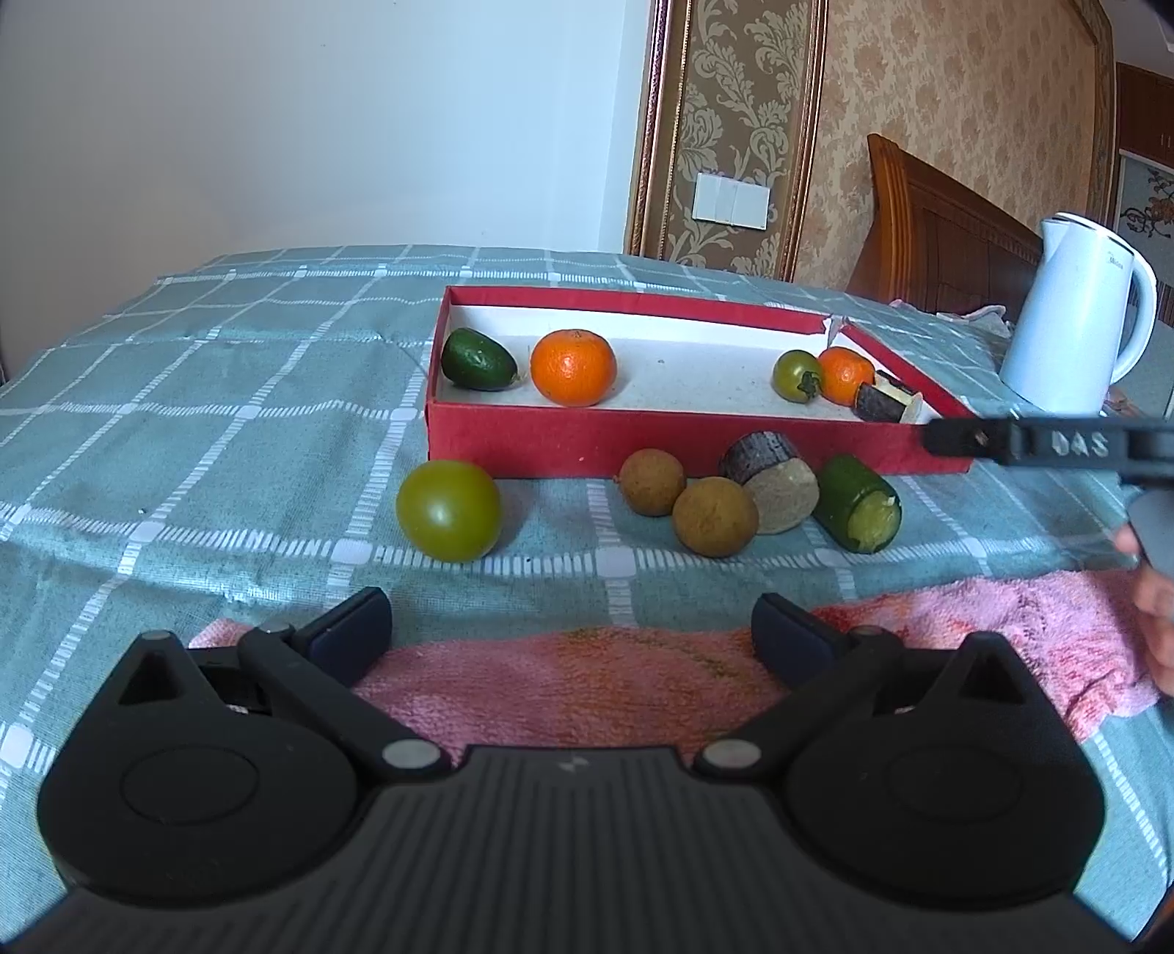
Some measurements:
In the actual world, the dark green fruit near (475, 362) is how far from the pink towel near (601, 684) (cm)? Leave out the unit.

19.4

Let's figure out how wide the yellow-green round fruit near (446, 505) is. [cm] Leave out the unit.

3.5

For my depth test, please say which of the pink towel and the dark green fruit near (475, 362) is the farther object.

dark green fruit

